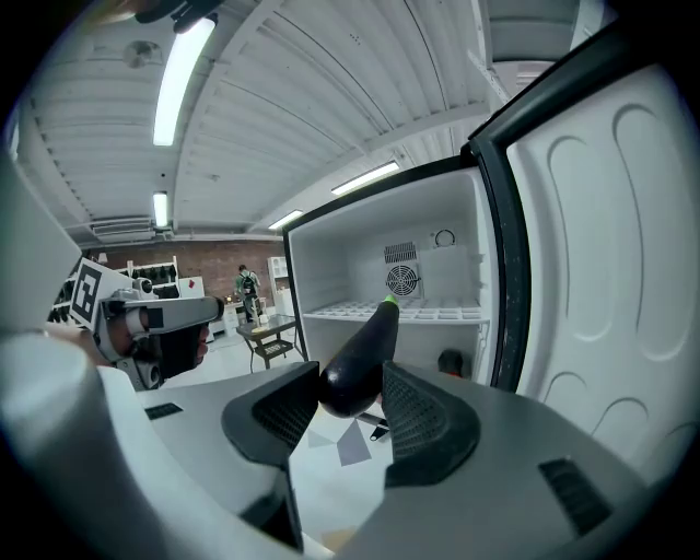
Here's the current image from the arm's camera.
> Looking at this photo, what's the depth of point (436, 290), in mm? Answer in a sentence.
Seen from the camera, point (436, 290) lies at a depth of 387 mm.
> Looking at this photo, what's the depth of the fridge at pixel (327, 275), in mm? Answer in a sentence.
Seen from the camera, the fridge at pixel (327, 275) lies at a depth of 452 mm.
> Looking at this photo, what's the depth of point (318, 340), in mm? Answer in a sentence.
Seen from the camera, point (318, 340) lies at a depth of 404 mm.
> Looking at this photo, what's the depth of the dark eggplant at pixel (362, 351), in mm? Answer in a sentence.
Seen from the camera, the dark eggplant at pixel (362, 351) lies at a depth of 114 mm.
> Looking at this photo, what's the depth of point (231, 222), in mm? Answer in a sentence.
Seen from the camera, point (231, 222) lies at a depth of 3408 mm.
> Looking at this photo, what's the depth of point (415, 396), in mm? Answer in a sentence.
Seen from the camera, point (415, 396) lies at a depth of 71 mm.
